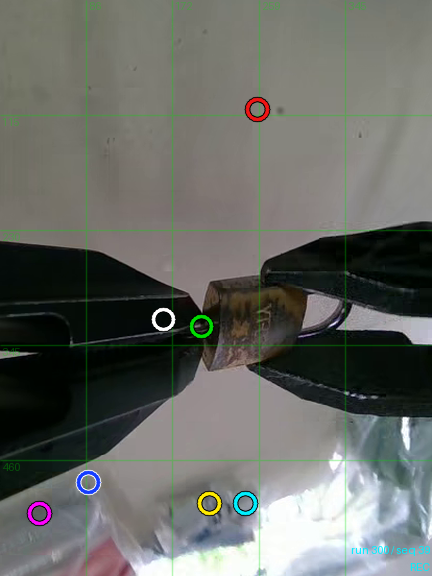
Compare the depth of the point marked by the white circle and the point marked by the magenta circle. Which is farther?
The point marked by the magenta circle
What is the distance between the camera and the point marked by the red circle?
~7.3 inches
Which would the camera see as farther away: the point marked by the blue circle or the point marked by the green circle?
The point marked by the blue circle
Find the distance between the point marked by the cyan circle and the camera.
~16.9 inches
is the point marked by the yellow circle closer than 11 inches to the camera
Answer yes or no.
No
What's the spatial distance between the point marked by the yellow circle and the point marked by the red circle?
~14.3 inches
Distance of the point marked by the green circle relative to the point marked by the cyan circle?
~16.0 inches
